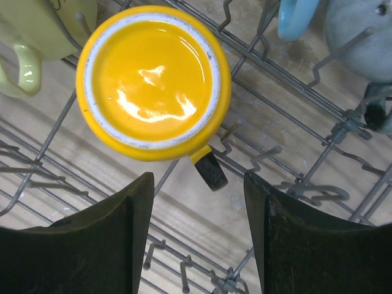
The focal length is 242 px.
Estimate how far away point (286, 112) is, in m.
0.244
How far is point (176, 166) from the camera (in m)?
0.258
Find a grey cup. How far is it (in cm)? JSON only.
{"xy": [361, 43], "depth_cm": 13.8}
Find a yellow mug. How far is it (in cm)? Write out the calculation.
Pixel: (153, 79)
Edges: (77, 93), (229, 99)
Size in pixels = √((229 - 77)² + (99 - 93)²) = 152 px
Physical size ≈ 7.9 cm
Distance = focal length · physical size / size in pixels = 242 · 7.9 / 152 = 12.6 cm
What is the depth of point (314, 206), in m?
0.257
